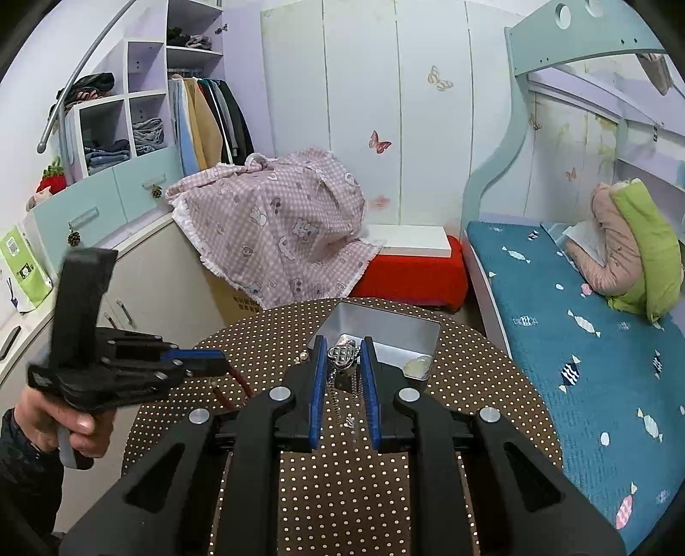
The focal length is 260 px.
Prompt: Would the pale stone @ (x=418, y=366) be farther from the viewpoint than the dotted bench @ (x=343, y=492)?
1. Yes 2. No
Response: 1

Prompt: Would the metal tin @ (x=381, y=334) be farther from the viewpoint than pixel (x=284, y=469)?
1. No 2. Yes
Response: 2

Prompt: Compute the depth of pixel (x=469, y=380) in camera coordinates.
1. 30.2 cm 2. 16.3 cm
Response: 1

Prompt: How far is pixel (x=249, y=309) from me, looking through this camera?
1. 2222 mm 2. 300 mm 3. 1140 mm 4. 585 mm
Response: 3

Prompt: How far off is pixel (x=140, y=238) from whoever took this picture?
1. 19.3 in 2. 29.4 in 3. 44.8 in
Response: 2

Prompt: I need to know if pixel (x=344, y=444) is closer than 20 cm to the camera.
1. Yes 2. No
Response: 2

